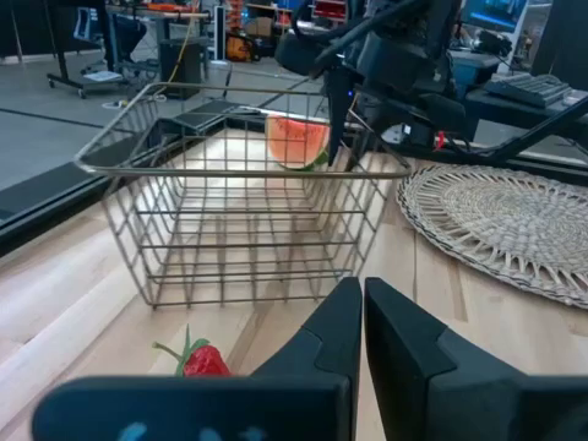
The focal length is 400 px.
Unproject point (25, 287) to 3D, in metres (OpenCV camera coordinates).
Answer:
(-0.181, 0.045, 0.281)

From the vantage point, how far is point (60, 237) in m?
0.330

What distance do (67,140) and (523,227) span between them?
2392mm

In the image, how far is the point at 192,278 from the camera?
0.305 metres

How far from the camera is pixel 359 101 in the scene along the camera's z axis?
37.0cm

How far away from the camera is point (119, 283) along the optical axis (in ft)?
0.954

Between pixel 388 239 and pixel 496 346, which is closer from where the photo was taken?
pixel 496 346

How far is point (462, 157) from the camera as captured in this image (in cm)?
62.0

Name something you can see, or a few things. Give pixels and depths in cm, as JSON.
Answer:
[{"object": "watermelon slice", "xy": [297, 139], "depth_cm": 48.6}]

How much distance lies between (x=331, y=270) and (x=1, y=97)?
3196mm

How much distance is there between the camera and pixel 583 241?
41.9 centimetres

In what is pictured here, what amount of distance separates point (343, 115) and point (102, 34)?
3.889m

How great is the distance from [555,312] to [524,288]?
0.102ft

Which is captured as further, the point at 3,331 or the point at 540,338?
the point at 540,338

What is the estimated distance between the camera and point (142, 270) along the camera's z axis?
0.315 metres

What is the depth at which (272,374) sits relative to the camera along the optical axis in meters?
0.058

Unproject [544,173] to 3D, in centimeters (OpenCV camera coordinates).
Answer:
(41.6, -7.9, 62.5)

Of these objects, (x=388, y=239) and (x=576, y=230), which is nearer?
(x=388, y=239)
